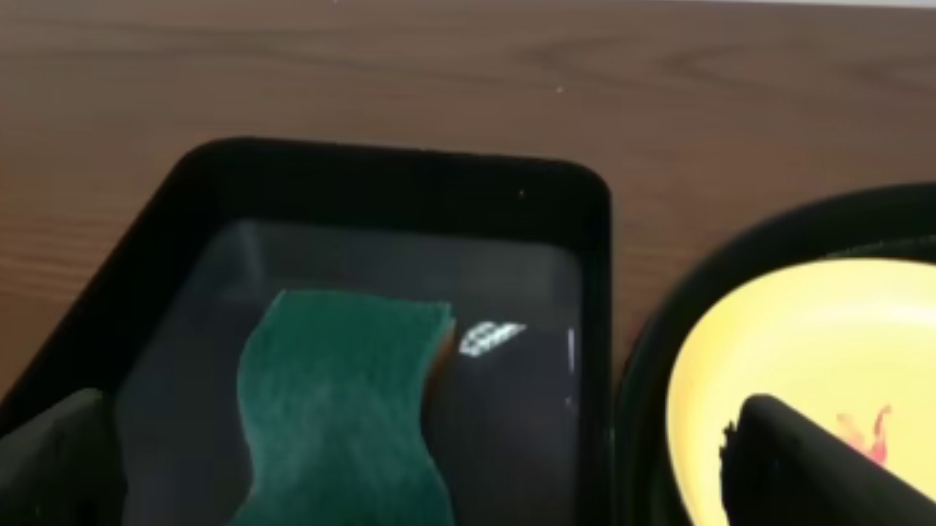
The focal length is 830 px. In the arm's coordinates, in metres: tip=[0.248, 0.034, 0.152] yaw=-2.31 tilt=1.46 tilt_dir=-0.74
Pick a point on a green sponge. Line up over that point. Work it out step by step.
Green sponge: at (345, 453)
Going straight down, the gripper lands: below the picture
Error right in the picture ≈ -0.026 m
Error up in the picture ≈ 0.100 m
Picture right, in the arm's axes = (cos(yaw), sin(yaw)) = (cos(-2.31), sin(-2.31)) = (-0.674, -0.739)
Picture up, in the arm's axes = (-sin(yaw), cos(yaw)) = (0.739, -0.674)
Move = error right × picture right + error up × picture up = -0.026 × (-0.674, -0.739) + 0.100 × (0.739, -0.674) = (0.091, -0.048) m
Target = tip + move = (0.248, 0.034) + (0.091, -0.048) = (0.339, -0.014) m
Length of the move = √(0.091² + (-0.048)²) = 0.103 m
Lined up already (within 0.02 m)? 0.103 ≥ 0.02, so no
